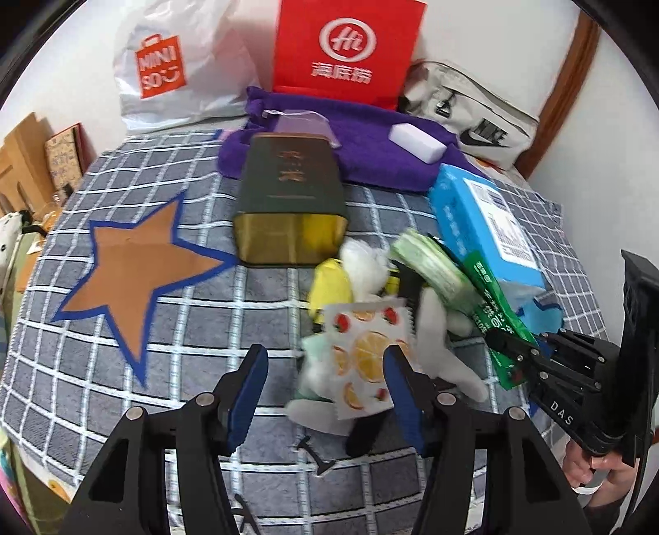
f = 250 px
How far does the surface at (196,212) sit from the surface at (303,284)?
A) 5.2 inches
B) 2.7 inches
A
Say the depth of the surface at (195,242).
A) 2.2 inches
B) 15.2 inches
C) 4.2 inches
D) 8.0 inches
D
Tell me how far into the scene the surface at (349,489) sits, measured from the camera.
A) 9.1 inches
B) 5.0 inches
B
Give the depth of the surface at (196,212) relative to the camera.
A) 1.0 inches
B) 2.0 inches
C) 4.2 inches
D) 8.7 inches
D
